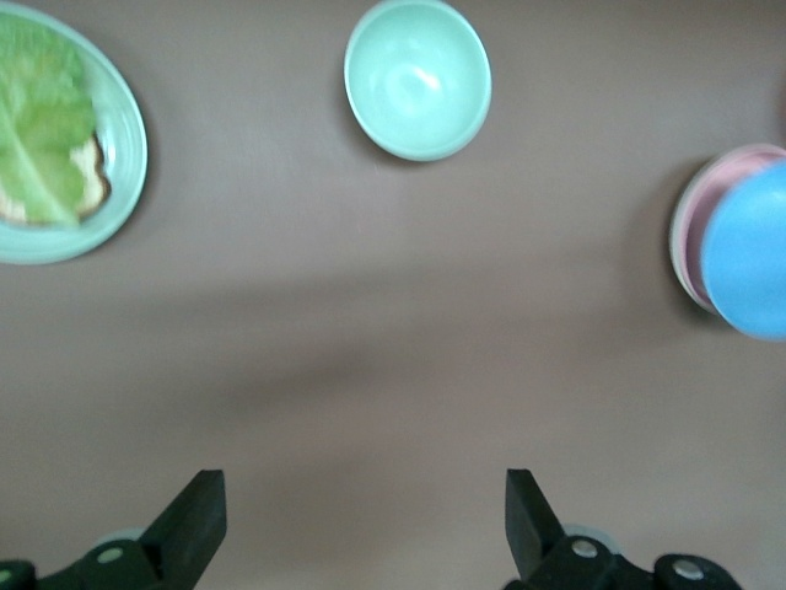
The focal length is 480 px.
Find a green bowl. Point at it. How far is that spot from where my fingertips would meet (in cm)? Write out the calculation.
Where the fingertips would meet: pixel (367, 480), depth ≈ 16.4 cm
Green bowl: pixel (418, 76), depth ≈ 45.6 cm
Forward = object depth - fingertip depth = 45.6 - 16.4 = 29.2 cm
Right of the fingertips ≈ 3.1 cm
Down from the fingertips ≈ -27.7 cm
Straight-line distance = √(forward² + right² + down²) = √(29.2² + 3.1² + (-27.7)²) = 40.4 cm
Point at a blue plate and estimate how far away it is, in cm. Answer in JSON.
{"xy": [752, 253], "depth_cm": 49.3}
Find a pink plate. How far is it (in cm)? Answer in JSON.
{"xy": [700, 221], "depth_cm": 54.1}
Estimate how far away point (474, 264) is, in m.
0.519
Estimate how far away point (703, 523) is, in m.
0.668
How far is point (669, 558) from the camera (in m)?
0.101
